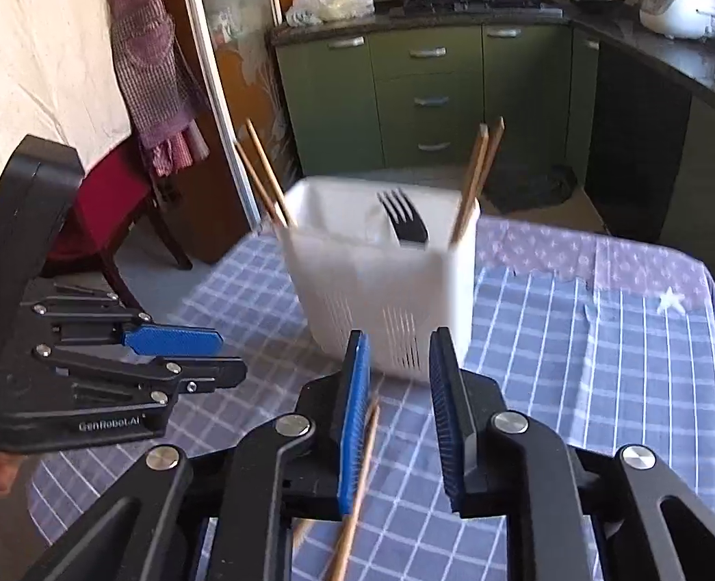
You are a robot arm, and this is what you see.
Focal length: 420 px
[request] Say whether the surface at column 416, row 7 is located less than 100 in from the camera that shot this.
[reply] Yes
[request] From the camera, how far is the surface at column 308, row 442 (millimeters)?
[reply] About 79 mm
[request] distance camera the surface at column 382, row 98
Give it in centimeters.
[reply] About 170 cm
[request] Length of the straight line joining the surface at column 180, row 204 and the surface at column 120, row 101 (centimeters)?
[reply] About 63 cm
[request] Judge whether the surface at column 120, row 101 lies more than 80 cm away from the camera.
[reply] Yes
